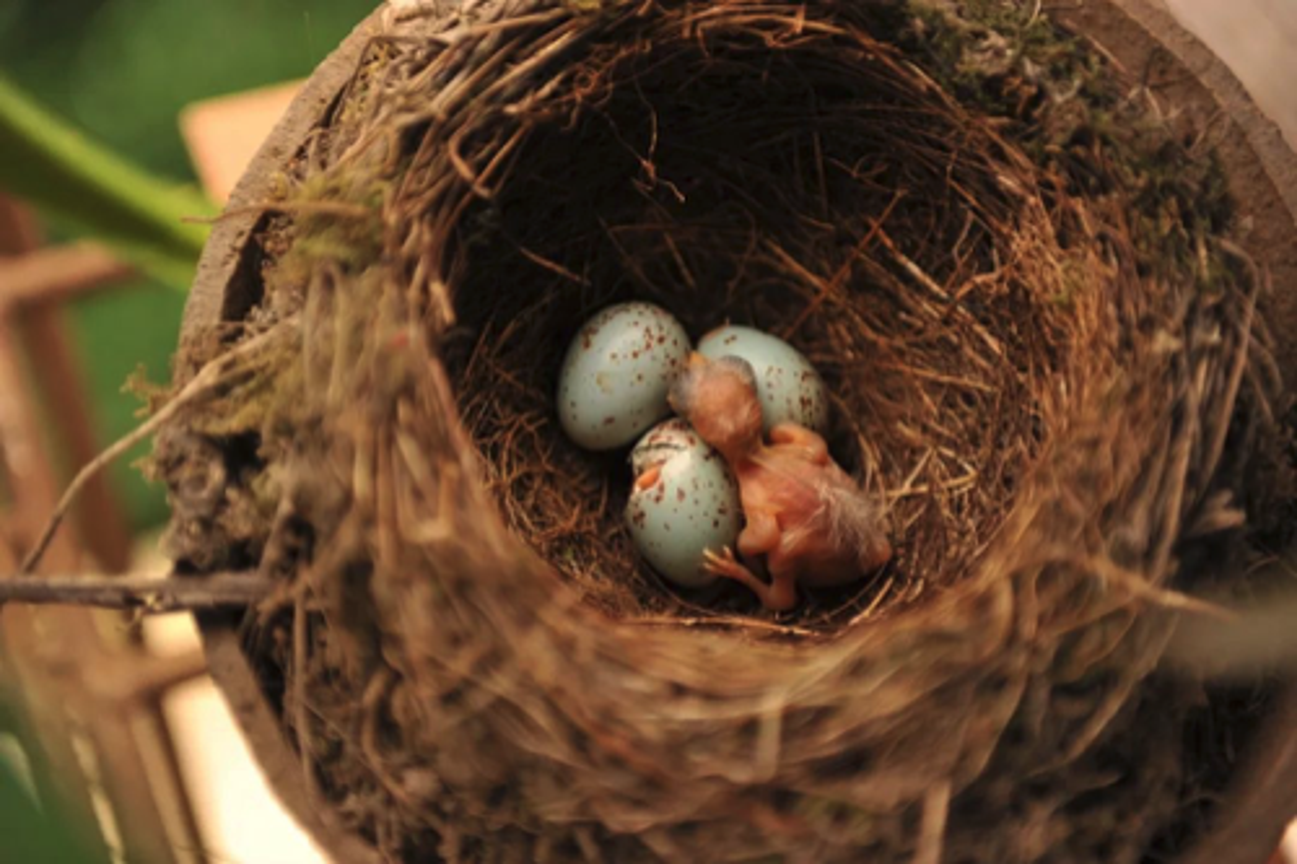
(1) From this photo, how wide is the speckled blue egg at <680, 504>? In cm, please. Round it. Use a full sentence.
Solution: The span of the speckled blue egg at <680, 504> from edge to edge is 2 cm.
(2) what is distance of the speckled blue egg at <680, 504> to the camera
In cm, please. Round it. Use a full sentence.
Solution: The depth of the speckled blue egg at <680, 504> is 29 cm.
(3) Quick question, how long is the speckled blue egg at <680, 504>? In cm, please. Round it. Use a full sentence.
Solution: The true length of the speckled blue egg at <680, 504>, not its pixel size, is 3 cm.
